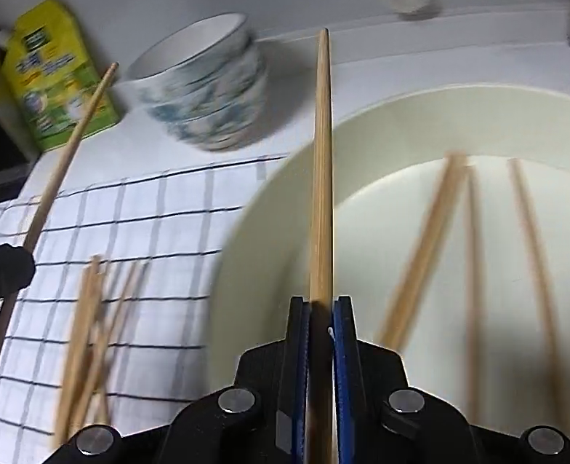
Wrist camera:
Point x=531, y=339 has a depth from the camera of 21.4 cm.
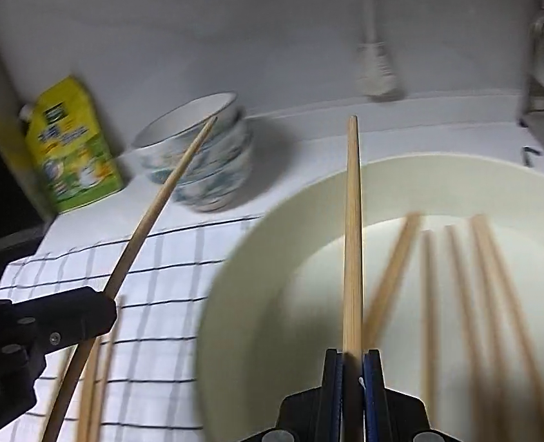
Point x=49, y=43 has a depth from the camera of 42.9 cm.
